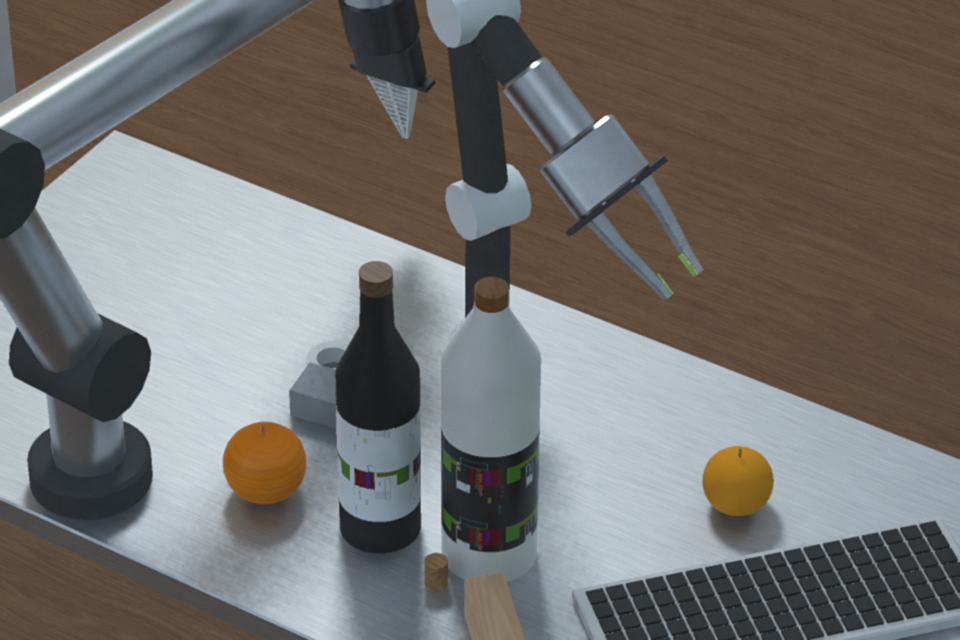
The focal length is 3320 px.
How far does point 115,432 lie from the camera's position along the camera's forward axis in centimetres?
306.1

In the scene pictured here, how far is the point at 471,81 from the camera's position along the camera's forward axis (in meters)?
3.047

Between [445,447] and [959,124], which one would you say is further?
[959,124]

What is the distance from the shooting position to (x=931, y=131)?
4.813 meters

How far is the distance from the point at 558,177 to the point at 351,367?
0.262 meters

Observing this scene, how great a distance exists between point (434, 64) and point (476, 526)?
6.704ft

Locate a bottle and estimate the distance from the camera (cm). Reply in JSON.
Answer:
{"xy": [378, 425], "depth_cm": 294.8}

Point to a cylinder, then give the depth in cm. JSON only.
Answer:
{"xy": [436, 572], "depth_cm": 299.4}

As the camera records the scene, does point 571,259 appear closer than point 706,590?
No

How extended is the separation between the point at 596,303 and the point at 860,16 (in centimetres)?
81.2

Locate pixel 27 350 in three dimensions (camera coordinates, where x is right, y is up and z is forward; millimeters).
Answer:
(-409, -28, 3001)

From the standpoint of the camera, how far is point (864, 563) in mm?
3018

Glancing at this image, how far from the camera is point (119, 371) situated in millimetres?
3000

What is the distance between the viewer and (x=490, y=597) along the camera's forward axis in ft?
9.640

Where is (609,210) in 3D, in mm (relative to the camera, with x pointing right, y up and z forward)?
(182, 154, 4663)

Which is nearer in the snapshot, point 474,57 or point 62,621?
point 474,57

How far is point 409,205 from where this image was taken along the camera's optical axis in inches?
183.82

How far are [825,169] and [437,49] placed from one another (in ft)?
2.069

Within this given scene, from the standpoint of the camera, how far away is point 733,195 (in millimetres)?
4691
